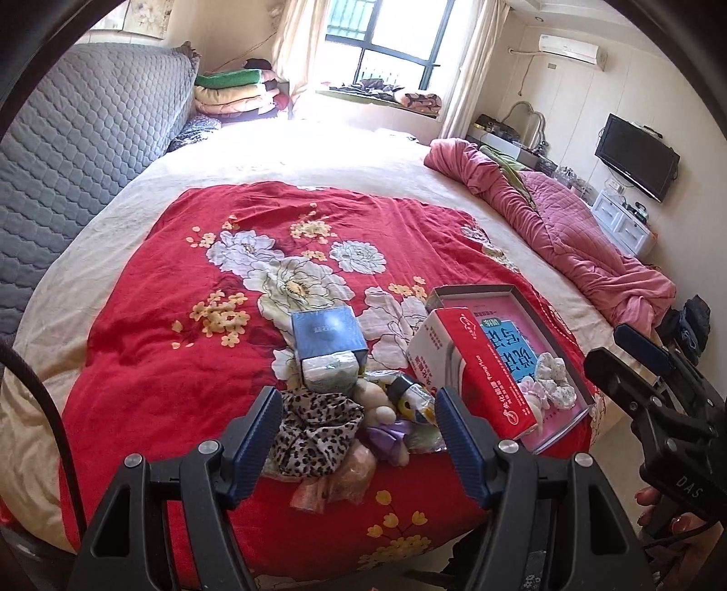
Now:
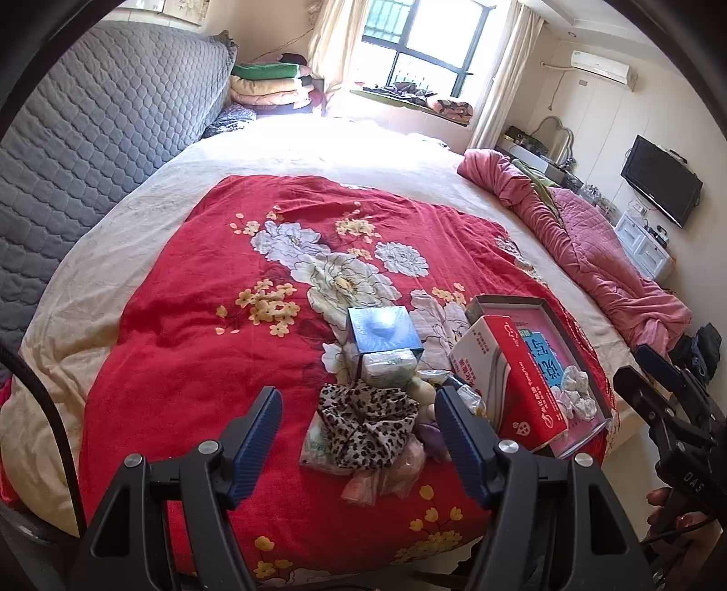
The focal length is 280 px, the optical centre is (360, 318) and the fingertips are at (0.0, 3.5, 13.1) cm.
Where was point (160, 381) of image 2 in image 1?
[122, 398]
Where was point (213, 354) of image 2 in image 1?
[168, 369]
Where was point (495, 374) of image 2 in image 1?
[451, 370]
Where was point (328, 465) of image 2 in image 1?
[275, 473]
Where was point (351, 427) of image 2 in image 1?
[293, 434]
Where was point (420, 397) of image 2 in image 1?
[366, 400]
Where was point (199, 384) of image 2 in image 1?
[156, 399]
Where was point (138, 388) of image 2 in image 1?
[103, 406]
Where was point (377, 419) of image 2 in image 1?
[318, 425]
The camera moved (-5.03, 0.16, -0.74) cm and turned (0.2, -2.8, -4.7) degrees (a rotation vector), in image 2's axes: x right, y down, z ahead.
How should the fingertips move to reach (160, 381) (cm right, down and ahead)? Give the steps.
Match in image 1: (122, 398)
Lens distortion: too large to triangulate
Depth ≈ 24.5 cm
Right of the camera ≈ -22.2 cm
Down from the camera ≈ 7.0 cm
From the fingertips = (right, down, depth) - fingertips = (-22.2, 7.0, 24.5) - (0.0, 3.5, 13.1) = (-22.2, 3.5, 11.4) cm
If I closed now, would that point be between the fingertips? no
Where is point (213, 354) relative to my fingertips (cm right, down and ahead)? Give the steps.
Match in image 1: (168, 369)
Lens distortion: too large to triangulate
Depth ≈ 29.2 cm
Right of the camera ≈ -17.2 cm
Down from the camera ≈ 4.2 cm
From the fingertips = (right, down, depth) - fingertips = (-17.2, 4.2, 29.2) - (0.0, 3.5, 13.1) = (-17.2, 0.7, 16.1) cm
If I closed now, would that point be between the fingertips? no
